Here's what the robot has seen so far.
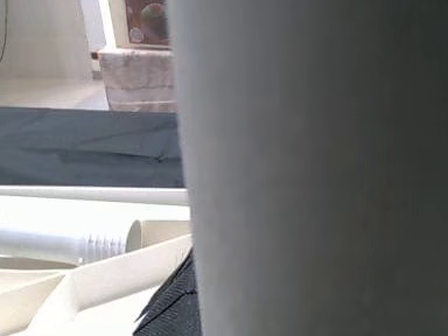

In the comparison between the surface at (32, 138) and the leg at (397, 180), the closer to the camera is the leg at (397, 180).
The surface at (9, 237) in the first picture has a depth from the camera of 0.337 m.
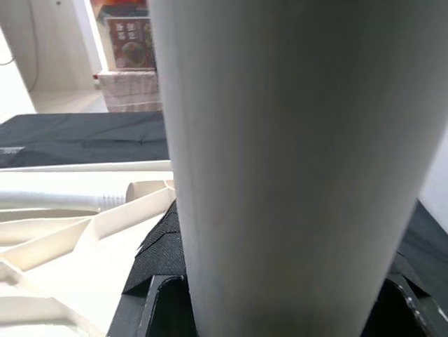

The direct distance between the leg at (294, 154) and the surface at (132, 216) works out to 0.313 m.
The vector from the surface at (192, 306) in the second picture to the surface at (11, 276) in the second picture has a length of 0.281 m.
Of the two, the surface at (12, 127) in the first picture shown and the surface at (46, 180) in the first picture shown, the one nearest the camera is the surface at (46, 180) in the first picture shown.
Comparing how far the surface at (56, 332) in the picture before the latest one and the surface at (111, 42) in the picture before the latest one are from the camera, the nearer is the surface at (56, 332) in the picture before the latest one.
